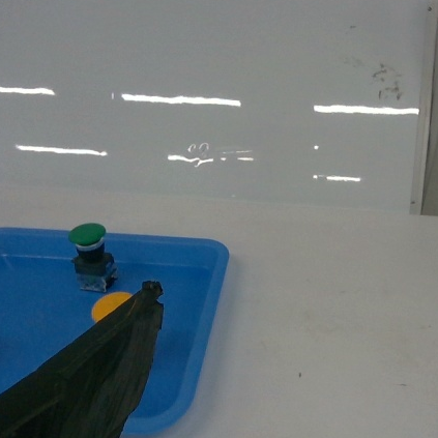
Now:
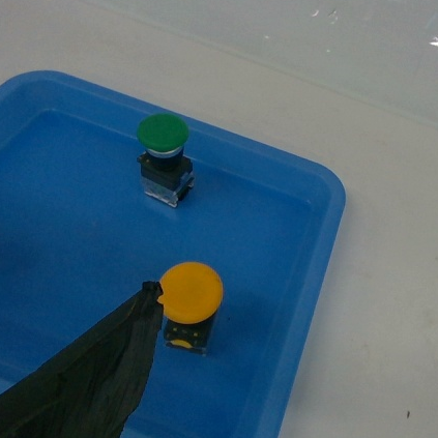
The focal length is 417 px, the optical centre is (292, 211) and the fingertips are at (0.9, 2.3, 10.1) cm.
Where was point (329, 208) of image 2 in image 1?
[217, 262]
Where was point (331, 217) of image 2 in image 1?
[219, 267]
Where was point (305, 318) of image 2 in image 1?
[206, 329]
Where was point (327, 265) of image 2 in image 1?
[219, 296]
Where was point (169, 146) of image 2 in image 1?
[93, 240]
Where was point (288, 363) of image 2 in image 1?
[197, 356]
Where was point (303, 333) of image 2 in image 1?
[206, 337]
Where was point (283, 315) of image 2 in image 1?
[191, 333]
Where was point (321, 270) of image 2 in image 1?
[215, 300]
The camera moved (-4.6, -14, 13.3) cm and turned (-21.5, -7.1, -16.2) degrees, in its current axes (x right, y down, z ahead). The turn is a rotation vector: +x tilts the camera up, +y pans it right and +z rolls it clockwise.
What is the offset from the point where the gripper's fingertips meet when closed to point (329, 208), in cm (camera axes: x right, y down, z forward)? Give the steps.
In image 1: (217, 262)
Lens distortion: small
Without the rotation = (217, 262) rotated by (21.5, 7.1, 16.2) degrees = (279, 89)
Parallax in y = 89 - 208 = -119 px
Pixels from centre = 89 - 211 = -122 px
Depth = (focal length · move down - pixels from centre · move ahead) / parallax = (417 · (-14) - (-122) · 13.3) / (-119) = (-5838 - (-1622.6)) / (-119) = -4215.4 / (-119) = 35.4 cm
Right of the camera = (x - centre x) · depth / focal length = (329 - 292) · 35.4 / 417 = 3.1 cm
Down from the camera = (y - centre y) · depth / focal length = (208 - 211) · 35.4 / 417 = -0.3 cm
Offset = (right, down, depth) - fingertips = (3.1, -0.3, 35.4) - (0.9, 2.3, 10.1) = (2.2, -2.6, 25.3) cm
Would the fingertips close on that exact spot? no
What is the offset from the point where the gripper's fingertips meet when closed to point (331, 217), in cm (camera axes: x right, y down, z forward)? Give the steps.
In image 1: (219, 267)
Lens distortion: small
Without the rotation = (219, 267) rotated by (21.5, 7.1, 16.2) degrees = (280, 95)
Parallax in y = 95 - 217 = -122 px
Pixels from centre = 95 - 211 = -116 px
Depth = (focal length · move down - pixels from centre · move ahead) / parallax = (417 · (-14) - (-116) · 13.3) / (-122) = (-5838 - (-1542.8)) / (-122) = -4295.2 / (-122) = 35.2 cm
Right of the camera = (x - centre x) · depth / focal length = (331 - 292) · 35.2 / 417 = 3.3 cm
Down from the camera = (y - centre y) · depth / focal length = (217 - 211) · 35.2 / 417 = 0.5 cm
Offset = (right, down, depth) - fingertips = (3.3, 0.5, 35.2) - (0.9, 2.3, 10.1) = (2.4, -1.8, 25.1) cm
Would the fingertips close on that exact spot? no
